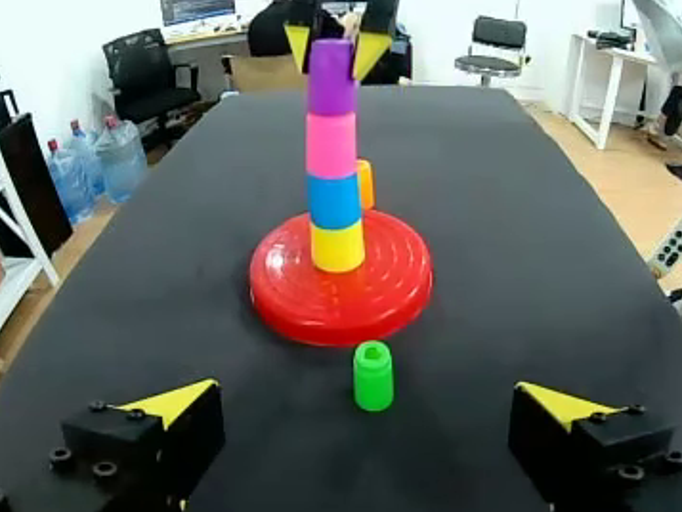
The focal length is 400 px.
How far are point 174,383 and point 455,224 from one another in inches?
13.23

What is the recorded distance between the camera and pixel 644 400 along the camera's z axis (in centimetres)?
24.1

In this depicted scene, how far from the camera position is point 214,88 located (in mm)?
2868

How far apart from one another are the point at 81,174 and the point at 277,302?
2.06 meters

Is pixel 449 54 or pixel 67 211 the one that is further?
pixel 449 54

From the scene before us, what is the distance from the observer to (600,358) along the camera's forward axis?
0.28 metres

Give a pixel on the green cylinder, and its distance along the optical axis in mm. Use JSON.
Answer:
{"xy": [371, 375], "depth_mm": 248}

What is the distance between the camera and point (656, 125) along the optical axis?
2.48 metres

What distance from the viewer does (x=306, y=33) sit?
255mm

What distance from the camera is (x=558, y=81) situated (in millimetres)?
2896

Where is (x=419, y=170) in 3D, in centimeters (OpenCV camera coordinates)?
(10.9, -11.9, 55.0)

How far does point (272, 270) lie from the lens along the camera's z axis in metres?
0.37

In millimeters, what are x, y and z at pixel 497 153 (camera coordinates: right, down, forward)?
(248, -162, 591)

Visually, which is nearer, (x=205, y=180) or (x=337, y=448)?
(x=337, y=448)

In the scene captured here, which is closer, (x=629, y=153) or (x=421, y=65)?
(x=629, y=153)

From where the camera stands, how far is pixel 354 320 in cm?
31.7

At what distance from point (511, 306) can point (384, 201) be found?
21.4cm

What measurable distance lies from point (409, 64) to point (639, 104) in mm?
2121
